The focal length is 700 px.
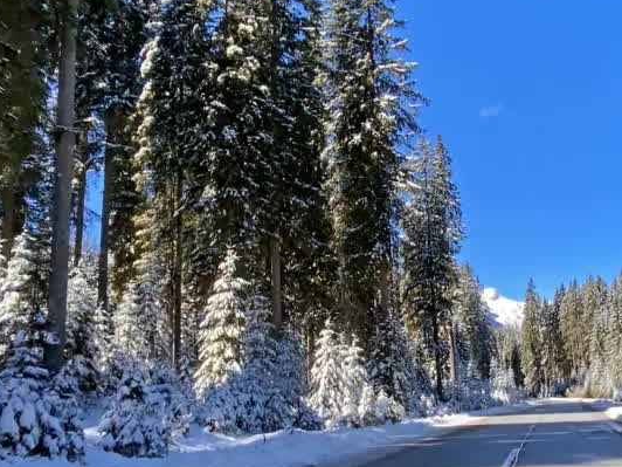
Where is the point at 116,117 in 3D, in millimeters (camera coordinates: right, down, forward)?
(-7006, -4206, 27244)

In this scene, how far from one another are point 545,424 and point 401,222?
39.7ft

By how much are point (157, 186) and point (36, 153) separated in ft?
37.5

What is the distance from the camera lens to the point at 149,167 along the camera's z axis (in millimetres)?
26637

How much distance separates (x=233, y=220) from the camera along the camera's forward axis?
23177 millimetres

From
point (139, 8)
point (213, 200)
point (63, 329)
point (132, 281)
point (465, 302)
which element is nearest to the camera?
point (63, 329)

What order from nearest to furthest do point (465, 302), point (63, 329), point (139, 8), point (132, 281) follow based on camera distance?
point (63, 329) < point (139, 8) < point (132, 281) < point (465, 302)

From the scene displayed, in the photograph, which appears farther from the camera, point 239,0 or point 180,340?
point 180,340

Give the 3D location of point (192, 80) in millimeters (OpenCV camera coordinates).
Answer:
(-3911, -5194, 24994)

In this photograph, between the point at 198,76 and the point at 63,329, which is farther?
the point at 198,76

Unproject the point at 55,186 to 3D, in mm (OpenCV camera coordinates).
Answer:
(-5035, -898, 14922)

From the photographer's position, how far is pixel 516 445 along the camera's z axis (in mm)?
15452

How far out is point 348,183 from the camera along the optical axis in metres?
27.8

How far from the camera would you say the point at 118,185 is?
30.8m

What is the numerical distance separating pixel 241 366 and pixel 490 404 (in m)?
48.3

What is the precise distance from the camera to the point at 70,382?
41.8 ft

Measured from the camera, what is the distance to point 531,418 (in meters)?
32.1

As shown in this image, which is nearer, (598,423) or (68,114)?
(68,114)

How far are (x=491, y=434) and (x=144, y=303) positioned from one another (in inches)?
552

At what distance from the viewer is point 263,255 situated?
24723 millimetres

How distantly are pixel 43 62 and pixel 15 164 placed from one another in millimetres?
2383

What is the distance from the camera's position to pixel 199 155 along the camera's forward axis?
23506mm

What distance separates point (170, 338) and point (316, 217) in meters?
7.76
